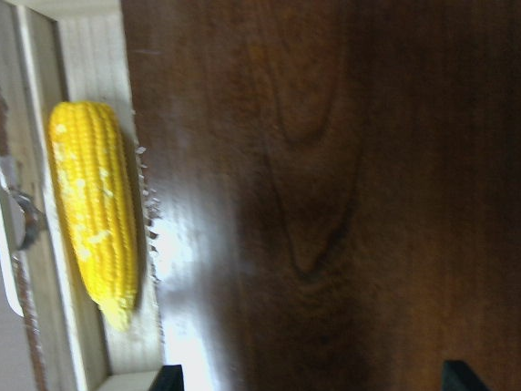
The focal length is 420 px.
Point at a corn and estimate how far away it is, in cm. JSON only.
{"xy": [86, 154], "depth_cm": 30.2}
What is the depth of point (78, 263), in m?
0.34
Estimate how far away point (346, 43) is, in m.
0.26
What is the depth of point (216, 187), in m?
0.27
